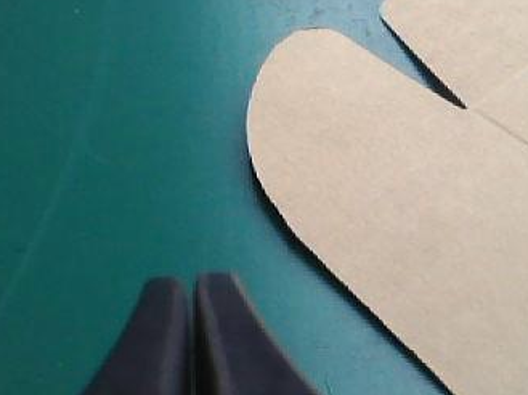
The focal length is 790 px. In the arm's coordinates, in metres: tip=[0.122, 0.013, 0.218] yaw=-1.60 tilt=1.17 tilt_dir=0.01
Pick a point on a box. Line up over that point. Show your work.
Box: at (413, 215)
Spot straight below the gripper: below the image
Gap right in the image ≈ 0.078 m
Gap up in the image ≈ 0.138 m
Image right, in the arm's axes = (cos(yaw), sin(yaw)) = (cos(-1.60), sin(-1.60)) = (-0.029, -1.000)
Image up, in the arm's axes = (-sin(yaw), cos(yaw)) = (1.000, -0.029)
Move = gap right · image right + gap up · image up = 0.078 · (-0.029, -1.000) + 0.138 · (1.000, -0.029) = (0.136, -0.082) m
Goal = tip + move = (0.122, 0.013) + (0.136, -0.082) = (0.258, -0.069) m
Distance to move = √(0.136² + (-0.082)²) = 0.159 m
Already lined up (within 0.02 m)? 0.159 ≥ 0.02, so no
